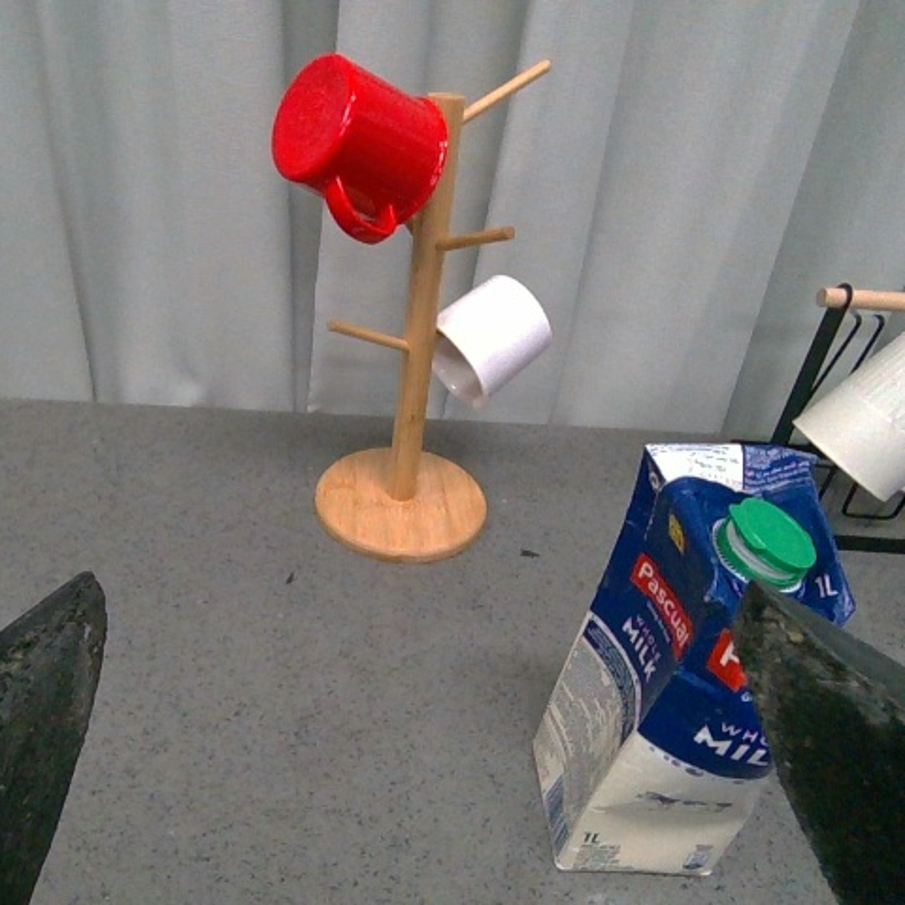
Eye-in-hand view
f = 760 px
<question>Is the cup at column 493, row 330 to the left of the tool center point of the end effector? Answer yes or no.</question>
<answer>no</answer>
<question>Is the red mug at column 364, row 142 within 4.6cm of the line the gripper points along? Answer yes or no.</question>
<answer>yes</answer>
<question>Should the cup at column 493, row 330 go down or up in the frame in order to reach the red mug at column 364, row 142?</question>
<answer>up</answer>
